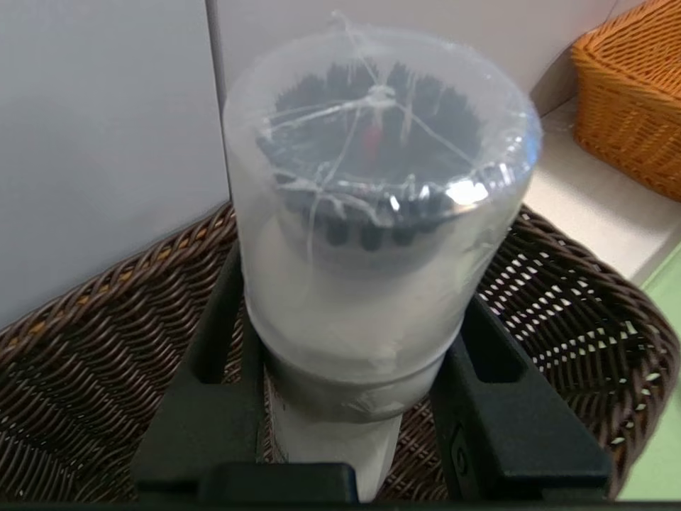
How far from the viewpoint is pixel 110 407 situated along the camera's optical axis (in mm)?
227

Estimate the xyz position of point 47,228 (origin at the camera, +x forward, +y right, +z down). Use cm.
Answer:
(17.1, -11.7, -1.1)

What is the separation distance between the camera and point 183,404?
0.324ft

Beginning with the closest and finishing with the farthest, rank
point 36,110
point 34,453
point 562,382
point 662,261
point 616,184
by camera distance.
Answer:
point 36,110, point 34,453, point 562,382, point 662,261, point 616,184

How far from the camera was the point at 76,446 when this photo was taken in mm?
222

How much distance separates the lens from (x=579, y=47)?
40.4cm

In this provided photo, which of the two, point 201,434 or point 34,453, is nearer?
point 201,434

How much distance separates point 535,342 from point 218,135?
0.202 metres

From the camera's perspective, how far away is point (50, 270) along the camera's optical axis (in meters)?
0.183

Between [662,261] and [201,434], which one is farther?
[662,261]

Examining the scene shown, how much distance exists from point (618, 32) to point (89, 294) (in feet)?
1.617

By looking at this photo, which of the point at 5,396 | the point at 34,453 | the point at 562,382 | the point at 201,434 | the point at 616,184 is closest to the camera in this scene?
the point at 201,434

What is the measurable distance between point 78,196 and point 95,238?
0.024 meters

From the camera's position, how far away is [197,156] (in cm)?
20.2

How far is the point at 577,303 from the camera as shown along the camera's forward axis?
24.2 cm

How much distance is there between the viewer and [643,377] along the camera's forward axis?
20.3 cm

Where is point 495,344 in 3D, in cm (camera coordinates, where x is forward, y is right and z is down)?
(12.1, 4.0, 2.3)

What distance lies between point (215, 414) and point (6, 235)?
0.126m

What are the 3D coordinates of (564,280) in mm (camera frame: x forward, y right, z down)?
(244, 114, 13)

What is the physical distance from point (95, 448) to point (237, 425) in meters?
0.188

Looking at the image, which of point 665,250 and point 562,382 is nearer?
point 562,382

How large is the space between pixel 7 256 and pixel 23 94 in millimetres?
65

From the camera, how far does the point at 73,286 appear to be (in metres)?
0.196
